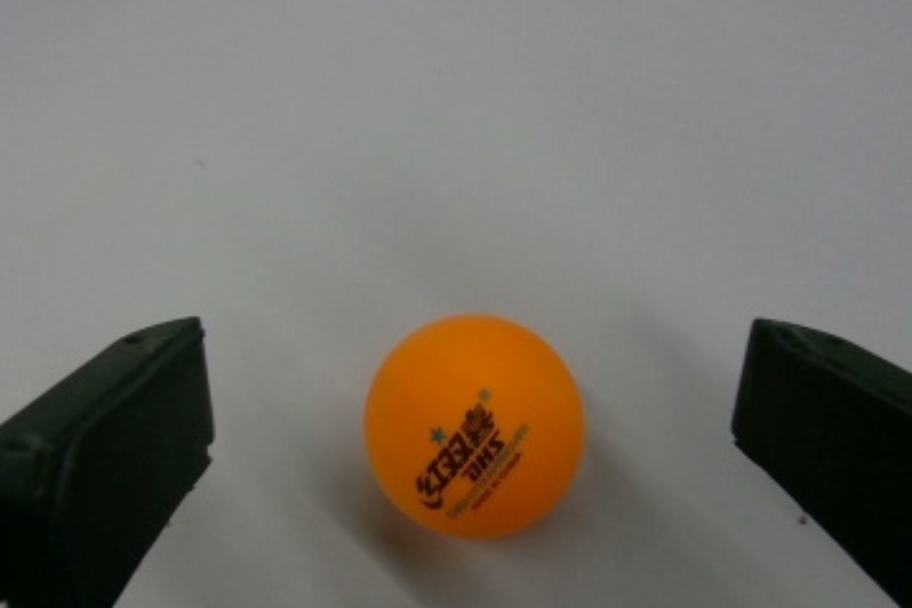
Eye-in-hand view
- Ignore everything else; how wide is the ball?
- 1.4 inches
